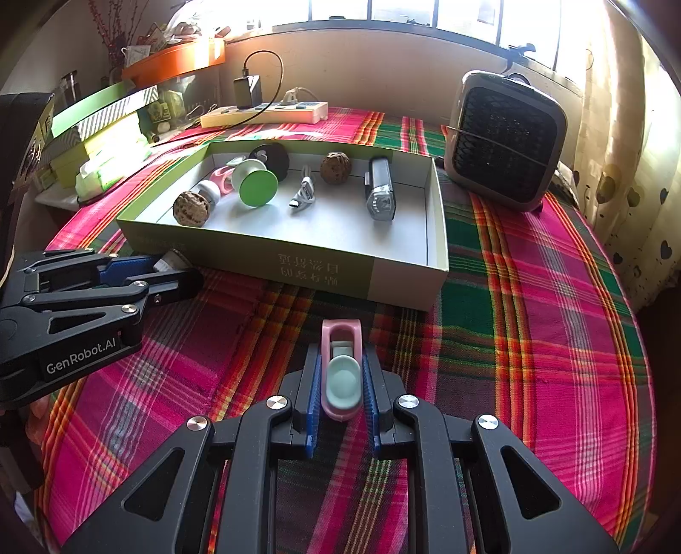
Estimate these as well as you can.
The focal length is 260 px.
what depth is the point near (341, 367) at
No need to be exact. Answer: Approx. 0.10 m
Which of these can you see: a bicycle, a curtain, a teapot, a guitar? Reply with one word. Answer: Curtain
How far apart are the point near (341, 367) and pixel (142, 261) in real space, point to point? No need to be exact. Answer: Approx. 0.14 m
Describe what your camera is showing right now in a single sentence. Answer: A dark gripper holds a small pink and pale green object above a table with a colourful plaid cloth, with an open box of small items behind it, another gripper arm at the left and a window in the background.
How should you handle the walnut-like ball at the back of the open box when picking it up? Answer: Grip gently so it doesn't roll.
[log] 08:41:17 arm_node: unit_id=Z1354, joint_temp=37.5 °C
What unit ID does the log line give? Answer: The unit ID in the log is Z1354.
